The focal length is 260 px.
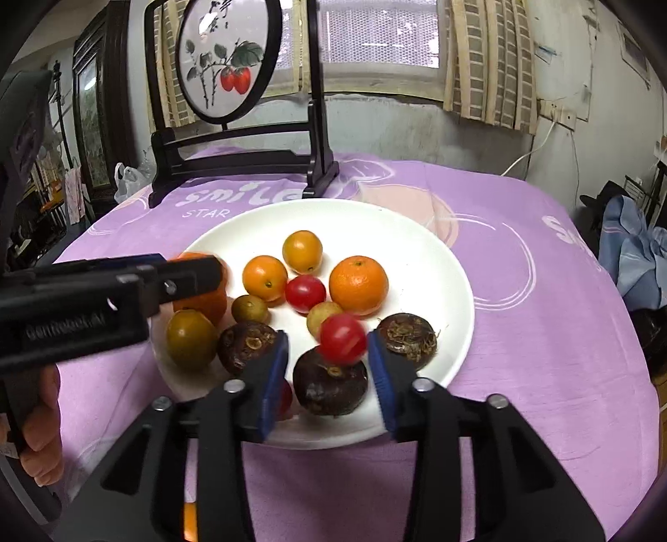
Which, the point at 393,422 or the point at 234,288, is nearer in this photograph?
the point at 393,422

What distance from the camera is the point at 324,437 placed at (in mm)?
104

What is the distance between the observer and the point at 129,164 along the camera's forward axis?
109.4 cm

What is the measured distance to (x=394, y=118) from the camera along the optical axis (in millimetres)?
799

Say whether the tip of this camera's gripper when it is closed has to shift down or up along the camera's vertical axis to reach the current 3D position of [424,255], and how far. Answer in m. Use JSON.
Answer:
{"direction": "up", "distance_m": 0.053}

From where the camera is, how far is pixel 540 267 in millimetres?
212

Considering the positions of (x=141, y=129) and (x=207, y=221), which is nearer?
(x=207, y=221)

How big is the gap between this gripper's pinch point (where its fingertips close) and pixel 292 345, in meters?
0.06

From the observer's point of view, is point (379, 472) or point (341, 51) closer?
point (379, 472)

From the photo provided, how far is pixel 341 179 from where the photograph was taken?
402mm

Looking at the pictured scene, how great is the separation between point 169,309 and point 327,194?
0.881 feet

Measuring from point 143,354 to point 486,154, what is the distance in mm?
1093

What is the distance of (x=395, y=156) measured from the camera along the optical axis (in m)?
0.90

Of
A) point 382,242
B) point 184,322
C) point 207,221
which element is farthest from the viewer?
point 207,221

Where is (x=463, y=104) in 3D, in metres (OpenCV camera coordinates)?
(0.378, -0.479, 0.539)

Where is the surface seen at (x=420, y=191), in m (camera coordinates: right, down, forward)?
(0.125, -0.114, 0.331)

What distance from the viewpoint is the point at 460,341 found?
0.14m

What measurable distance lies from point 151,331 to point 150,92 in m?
0.48

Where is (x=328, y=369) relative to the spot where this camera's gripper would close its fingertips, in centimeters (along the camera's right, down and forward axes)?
(-0.2, 1.7, 0.6)

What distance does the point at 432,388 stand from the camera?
0.07 metres

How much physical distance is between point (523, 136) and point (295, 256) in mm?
1009

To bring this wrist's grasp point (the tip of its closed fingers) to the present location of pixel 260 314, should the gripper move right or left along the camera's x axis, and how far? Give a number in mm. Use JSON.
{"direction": "left", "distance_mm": 50}

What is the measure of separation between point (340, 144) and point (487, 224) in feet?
2.64

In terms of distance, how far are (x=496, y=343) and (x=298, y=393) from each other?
149mm

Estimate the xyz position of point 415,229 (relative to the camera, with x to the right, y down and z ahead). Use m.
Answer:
(0.083, -0.042, 0.240)

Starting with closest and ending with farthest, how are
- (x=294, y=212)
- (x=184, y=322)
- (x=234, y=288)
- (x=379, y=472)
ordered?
(x=379, y=472)
(x=184, y=322)
(x=234, y=288)
(x=294, y=212)

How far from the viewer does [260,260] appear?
0.640ft
